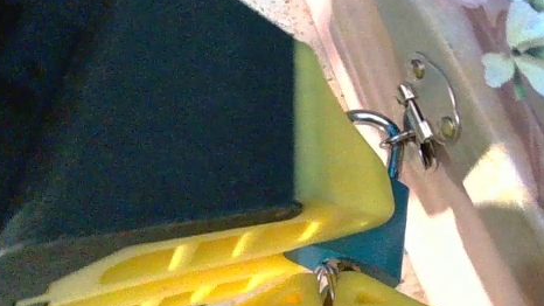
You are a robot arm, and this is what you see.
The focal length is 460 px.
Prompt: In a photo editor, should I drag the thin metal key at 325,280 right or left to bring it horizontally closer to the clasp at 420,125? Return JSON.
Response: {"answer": "right"}

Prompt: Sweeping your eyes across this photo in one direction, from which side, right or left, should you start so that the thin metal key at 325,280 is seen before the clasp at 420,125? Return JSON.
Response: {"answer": "left"}

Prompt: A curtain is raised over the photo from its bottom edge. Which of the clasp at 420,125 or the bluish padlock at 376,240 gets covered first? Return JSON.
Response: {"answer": "the bluish padlock"}

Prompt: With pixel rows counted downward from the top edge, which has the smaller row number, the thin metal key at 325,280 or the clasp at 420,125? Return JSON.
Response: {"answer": "the clasp"}

